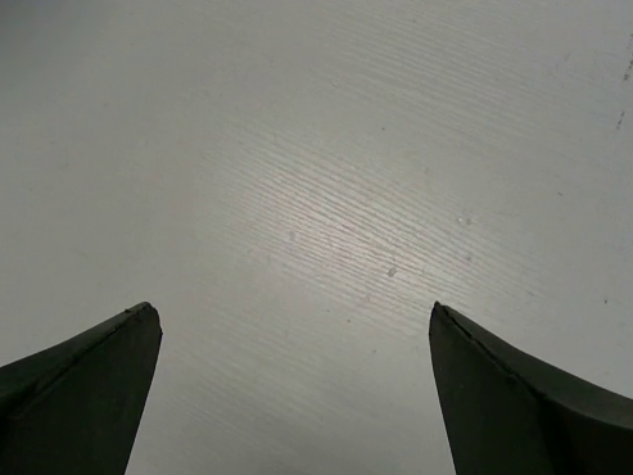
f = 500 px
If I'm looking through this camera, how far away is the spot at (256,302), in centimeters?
30.6 cm
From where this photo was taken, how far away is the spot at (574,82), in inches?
12.6 in
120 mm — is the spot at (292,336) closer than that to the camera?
no
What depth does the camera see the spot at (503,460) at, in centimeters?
9.1 cm
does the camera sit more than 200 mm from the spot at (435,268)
yes
